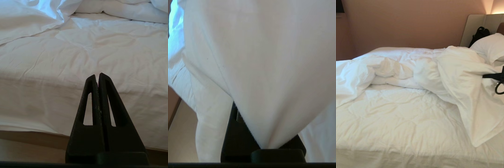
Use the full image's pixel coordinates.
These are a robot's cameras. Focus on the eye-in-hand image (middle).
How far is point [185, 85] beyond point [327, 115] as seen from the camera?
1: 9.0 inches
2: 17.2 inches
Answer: 2
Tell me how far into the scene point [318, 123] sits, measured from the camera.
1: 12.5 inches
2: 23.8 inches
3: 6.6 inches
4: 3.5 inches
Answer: 1
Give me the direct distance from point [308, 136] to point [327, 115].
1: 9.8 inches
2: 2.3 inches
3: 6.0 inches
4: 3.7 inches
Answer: 2
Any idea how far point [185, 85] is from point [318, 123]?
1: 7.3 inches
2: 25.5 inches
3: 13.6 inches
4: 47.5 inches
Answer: 2
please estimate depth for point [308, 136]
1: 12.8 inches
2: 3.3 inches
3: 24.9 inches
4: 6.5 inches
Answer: 1
